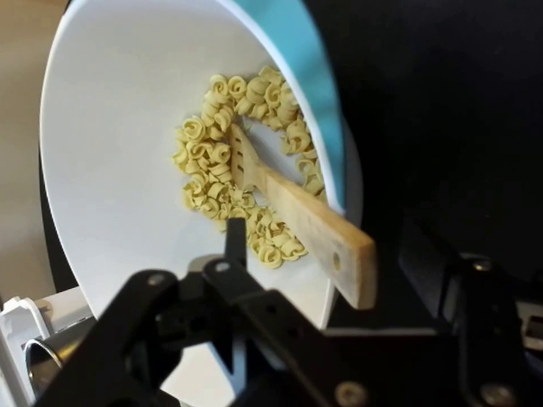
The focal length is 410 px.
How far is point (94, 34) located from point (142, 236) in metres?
0.189

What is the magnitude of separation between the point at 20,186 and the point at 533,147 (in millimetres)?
942

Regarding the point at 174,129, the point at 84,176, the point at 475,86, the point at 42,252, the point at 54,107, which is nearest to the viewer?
the point at 475,86

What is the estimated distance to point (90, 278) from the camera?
1.220 feet

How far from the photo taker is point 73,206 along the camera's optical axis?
1.208ft

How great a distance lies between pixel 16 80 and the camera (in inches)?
38.05

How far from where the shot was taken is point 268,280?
0.401 metres

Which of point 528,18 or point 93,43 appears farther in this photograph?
point 93,43

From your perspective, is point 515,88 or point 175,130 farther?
point 175,130

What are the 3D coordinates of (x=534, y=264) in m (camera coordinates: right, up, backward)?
(0.179, -0.042, -0.292)

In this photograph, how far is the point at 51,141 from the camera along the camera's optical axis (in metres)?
0.343

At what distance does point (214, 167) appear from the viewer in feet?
1.368

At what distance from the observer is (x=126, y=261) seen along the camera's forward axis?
1.286 ft

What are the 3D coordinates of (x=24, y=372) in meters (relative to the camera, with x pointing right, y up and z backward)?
(-0.436, -0.298, -0.711)

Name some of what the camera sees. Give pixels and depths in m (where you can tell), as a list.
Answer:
- bowl [124, 124]: 0.368 m
- wooden fork [294, 204]
- curled pasta [204, 155]: 0.416 m
- metal cup [71, 339]

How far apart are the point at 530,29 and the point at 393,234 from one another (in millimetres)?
168

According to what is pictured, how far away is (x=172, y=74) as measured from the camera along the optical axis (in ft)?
1.178

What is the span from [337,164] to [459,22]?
170 mm
